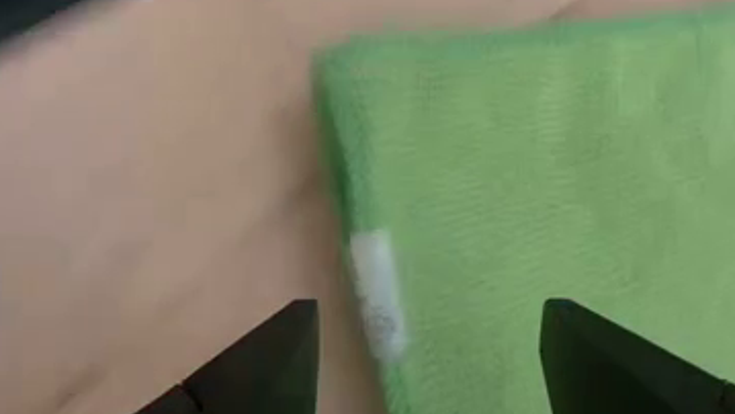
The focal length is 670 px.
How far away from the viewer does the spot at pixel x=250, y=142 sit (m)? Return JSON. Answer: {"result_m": 0.132}
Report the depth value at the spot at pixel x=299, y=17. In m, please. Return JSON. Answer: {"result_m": 0.144}
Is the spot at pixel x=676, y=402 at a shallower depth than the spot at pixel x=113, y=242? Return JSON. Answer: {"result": true}
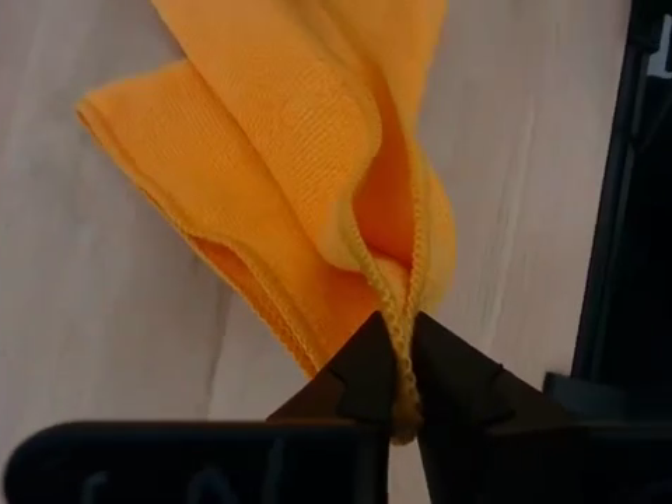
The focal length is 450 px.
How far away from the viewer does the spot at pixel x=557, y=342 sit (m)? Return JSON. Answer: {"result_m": 0.254}
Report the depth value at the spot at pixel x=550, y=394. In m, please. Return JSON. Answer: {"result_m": 0.246}
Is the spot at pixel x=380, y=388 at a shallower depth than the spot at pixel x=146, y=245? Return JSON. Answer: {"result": true}
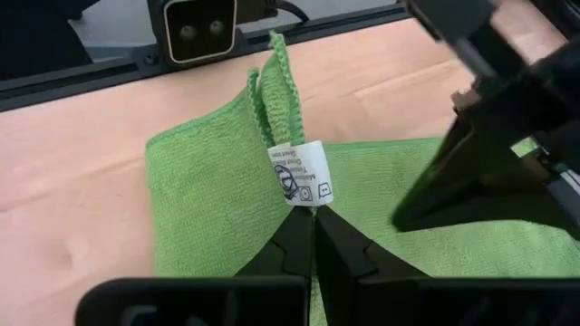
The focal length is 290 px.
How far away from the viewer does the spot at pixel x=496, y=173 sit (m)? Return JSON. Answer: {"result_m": 0.133}
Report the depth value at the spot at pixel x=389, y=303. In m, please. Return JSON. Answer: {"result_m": 0.047}
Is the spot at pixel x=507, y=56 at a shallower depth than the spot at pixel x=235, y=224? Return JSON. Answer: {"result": true}
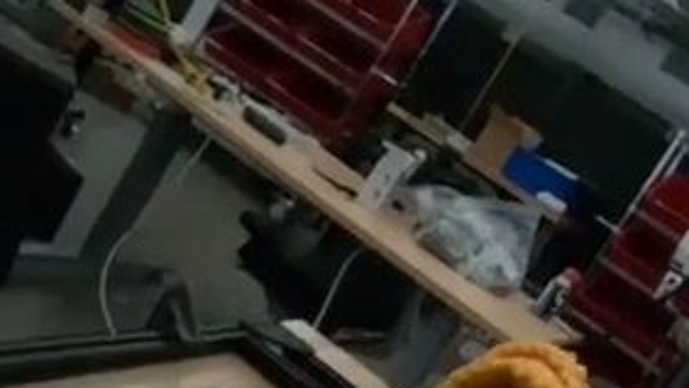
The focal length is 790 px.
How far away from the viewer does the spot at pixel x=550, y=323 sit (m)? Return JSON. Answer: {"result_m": 2.370}
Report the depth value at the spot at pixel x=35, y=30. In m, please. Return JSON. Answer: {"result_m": 2.784}
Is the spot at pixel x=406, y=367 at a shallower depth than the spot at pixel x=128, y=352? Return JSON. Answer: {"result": false}
